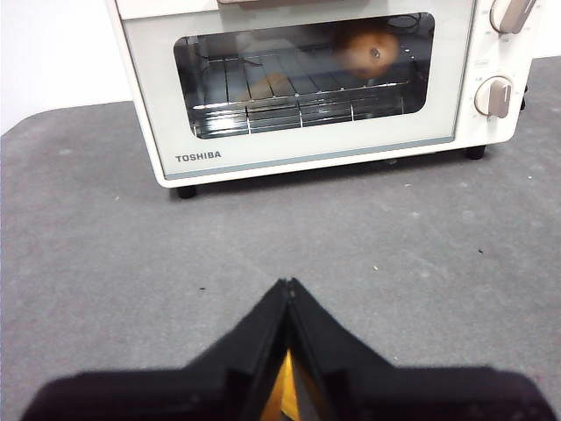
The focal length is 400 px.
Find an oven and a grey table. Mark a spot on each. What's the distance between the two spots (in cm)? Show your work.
Oven: at (306, 153), depth ≈ 39.5 cm
Grey table: at (105, 246), depth ≈ 36.4 cm
Difference across the image ≈ 20.5 cm
Depth difference = 39.5 - 36.4 = 3.1 cm
Straight-line distance = √(difference across the image² + depth difference²) = √(20.5² + 3.1²) = 20.7 cm
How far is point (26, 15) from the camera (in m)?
0.651
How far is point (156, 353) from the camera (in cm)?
26.2
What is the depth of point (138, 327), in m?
0.282
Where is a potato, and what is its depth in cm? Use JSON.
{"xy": [370, 51], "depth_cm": 34.8}
